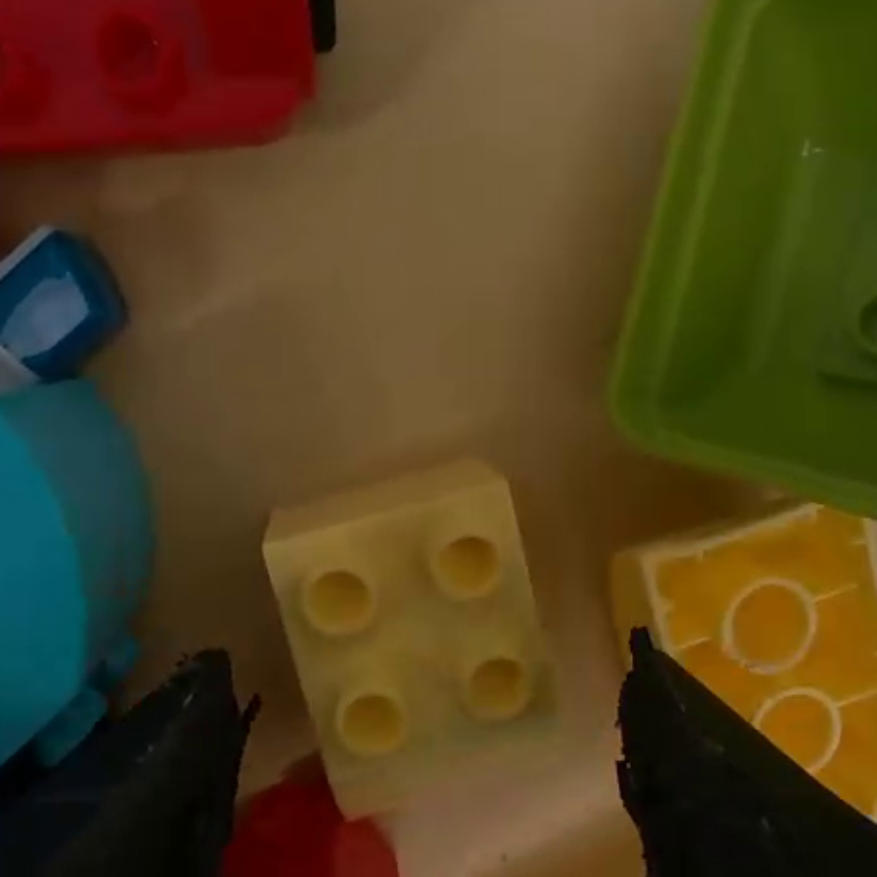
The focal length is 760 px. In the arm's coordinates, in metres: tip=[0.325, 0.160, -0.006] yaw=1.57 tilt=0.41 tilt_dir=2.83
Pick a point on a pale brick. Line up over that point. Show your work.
Pale brick: at (420, 647)
Where the gripper would land: (420, 678)
Offset right in the picture: about 0.000 m
Offset up in the picture: about 0.004 m
Picture right, in the arm's axes = (cos(yaw), sin(yaw)) = (cos(1.57), sin(1.57)) = (0.001, 1.000)
Picture up, in the arm's axes = (-sin(yaw), cos(yaw)) = (-1.000, 0.001)
Move = offset right * picture right + offset up * picture up = 0.000 * (0.001, 1.000) + 0.004 * (-1.000, 0.001) = (-0.004, 0.000) m
Target = tip + move = (0.325, 0.160) + (-0.004, 0.000) = (0.321, 0.160) m
Length of the move = sqrt((-0.004)^2 + 0.000^2) = 0.004 m
Lined up to begin with (within 0.02 m)? 0.004 < 0.02, so yes
